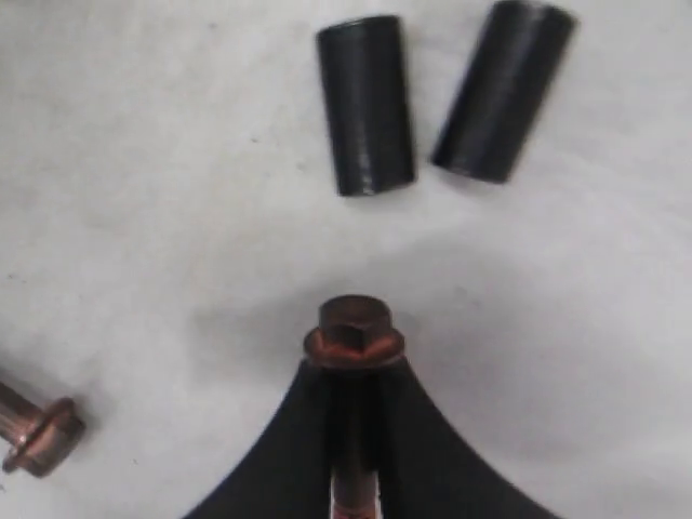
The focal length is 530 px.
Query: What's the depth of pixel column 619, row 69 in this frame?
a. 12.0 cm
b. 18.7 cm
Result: a
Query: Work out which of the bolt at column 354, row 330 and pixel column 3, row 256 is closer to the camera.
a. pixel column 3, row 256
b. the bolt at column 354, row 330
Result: b
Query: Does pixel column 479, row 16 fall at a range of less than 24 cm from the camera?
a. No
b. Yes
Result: b
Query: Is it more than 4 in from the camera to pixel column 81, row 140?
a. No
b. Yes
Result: b
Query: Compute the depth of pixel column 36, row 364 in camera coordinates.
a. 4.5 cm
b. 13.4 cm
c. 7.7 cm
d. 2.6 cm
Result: b
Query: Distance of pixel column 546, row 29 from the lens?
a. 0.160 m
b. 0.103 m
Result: b
